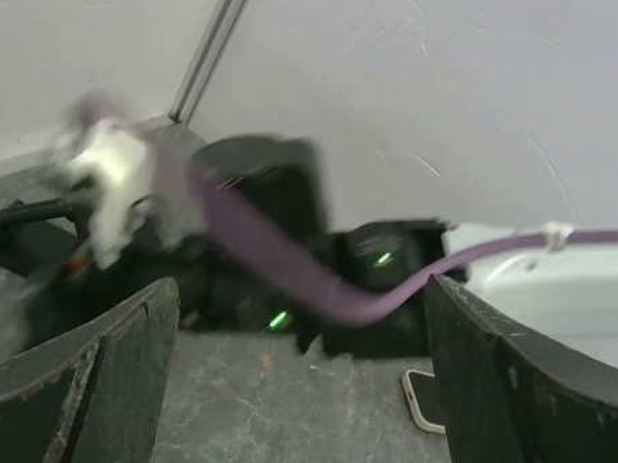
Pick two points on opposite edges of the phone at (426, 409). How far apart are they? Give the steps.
Real size ≈ 7.7 cm
Edges: (415, 369), (433, 432)
Size in the image = sqrt((433 - 415)^2 + (432 - 369)^2) = 66 px
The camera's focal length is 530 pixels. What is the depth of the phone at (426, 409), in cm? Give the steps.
Depth = focal length * real size / size in the image = 530 * 7.7 / 66 = 61.8 cm
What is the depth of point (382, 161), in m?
0.762
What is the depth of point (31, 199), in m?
0.551
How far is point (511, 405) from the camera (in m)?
0.087
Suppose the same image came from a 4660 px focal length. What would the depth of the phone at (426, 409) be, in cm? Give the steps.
Depth = focal length * real size / size in the image = 4660 * 7.7 / 66 = 543.7 cm
